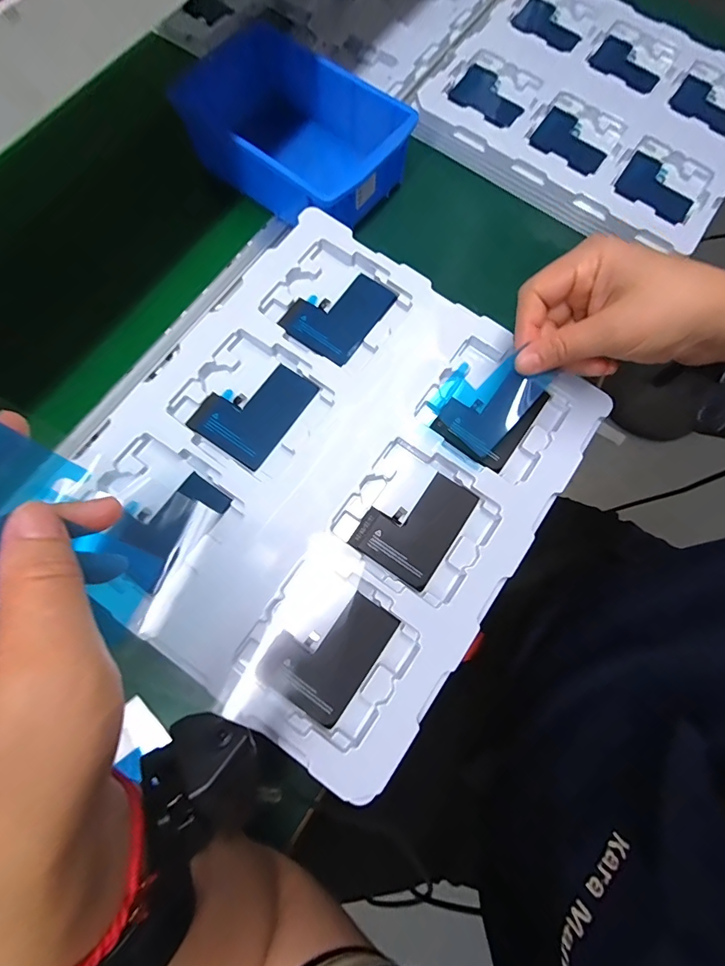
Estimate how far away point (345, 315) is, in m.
0.31
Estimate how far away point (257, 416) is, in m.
0.29
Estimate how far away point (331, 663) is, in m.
0.26
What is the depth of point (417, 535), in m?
0.28
